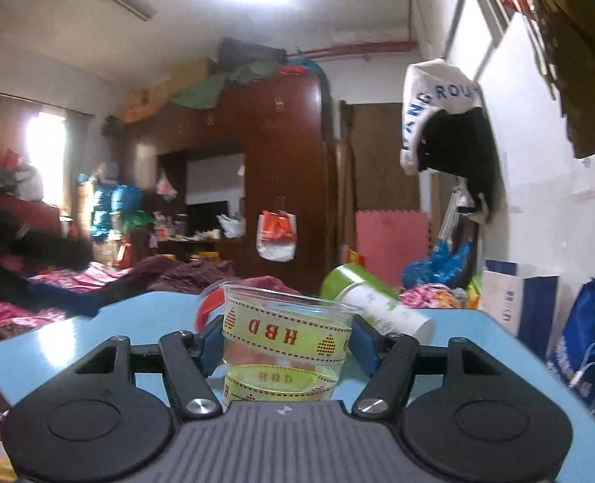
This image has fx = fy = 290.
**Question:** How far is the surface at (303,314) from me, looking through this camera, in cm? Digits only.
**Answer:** 11.4

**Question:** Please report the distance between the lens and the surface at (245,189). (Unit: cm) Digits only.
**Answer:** 257.0

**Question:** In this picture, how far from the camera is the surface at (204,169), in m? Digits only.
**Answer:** 3.151

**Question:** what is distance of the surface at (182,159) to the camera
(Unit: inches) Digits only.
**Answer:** 122.8

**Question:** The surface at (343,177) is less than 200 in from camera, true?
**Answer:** Yes.

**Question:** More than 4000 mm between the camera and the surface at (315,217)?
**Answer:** No.

